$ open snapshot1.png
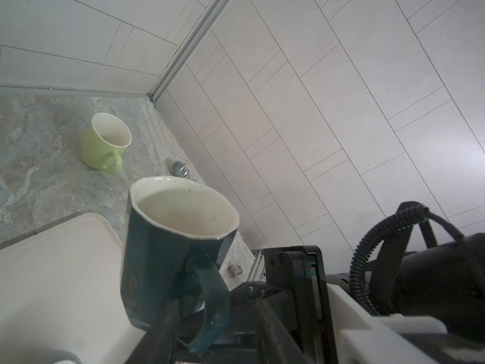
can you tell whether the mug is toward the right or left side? left
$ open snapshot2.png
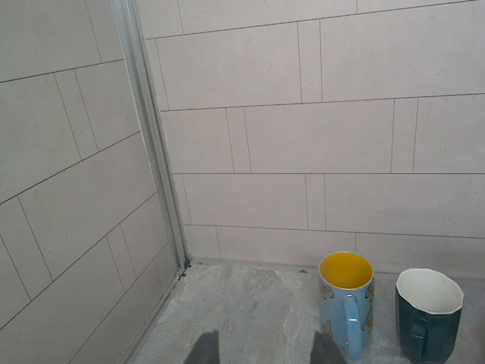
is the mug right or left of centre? right
